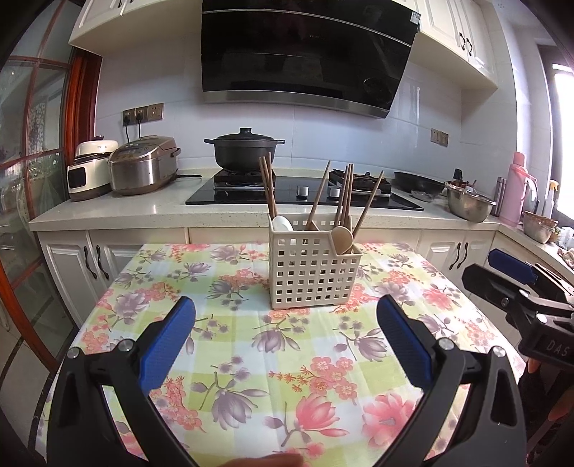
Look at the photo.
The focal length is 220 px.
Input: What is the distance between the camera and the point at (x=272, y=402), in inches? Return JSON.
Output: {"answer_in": 8.2}
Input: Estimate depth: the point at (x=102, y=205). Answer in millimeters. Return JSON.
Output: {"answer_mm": 580}
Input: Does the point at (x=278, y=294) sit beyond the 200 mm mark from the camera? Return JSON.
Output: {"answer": true}
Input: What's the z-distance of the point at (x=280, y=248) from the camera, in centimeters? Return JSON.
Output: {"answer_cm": 31.3}
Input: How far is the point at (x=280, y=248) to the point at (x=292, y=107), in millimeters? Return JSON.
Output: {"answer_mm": 918}
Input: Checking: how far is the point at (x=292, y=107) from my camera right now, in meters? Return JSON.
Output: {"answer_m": 0.960}
